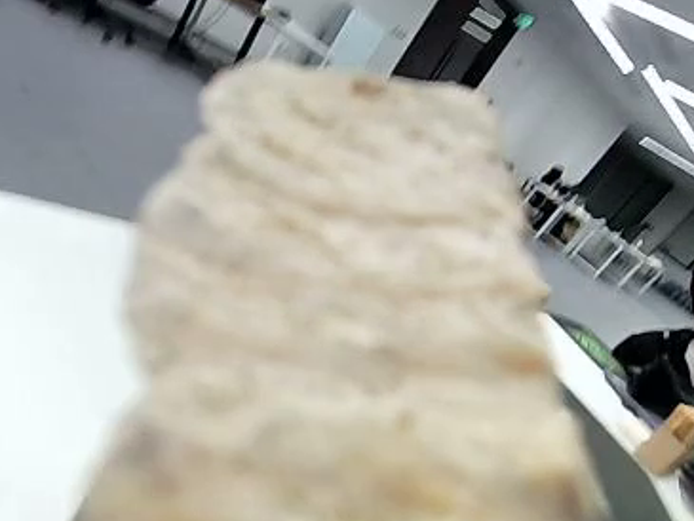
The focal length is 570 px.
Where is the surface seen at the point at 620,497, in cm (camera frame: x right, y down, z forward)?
(2.8, 2.4, 5.8)

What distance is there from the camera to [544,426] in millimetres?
60

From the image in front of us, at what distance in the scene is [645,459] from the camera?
3.256 ft

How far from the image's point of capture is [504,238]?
0.237 feet

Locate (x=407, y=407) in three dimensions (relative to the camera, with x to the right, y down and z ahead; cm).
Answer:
(0.6, 1.5, 5.8)

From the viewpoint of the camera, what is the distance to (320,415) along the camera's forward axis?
56mm

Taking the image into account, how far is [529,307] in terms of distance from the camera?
6.7 cm

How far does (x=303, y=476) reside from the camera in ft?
0.175

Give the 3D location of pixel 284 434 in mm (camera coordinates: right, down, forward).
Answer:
(-6, 17, 55)

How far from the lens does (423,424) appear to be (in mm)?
57

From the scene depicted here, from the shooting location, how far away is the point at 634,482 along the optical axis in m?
0.060

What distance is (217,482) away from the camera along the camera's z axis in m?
0.052
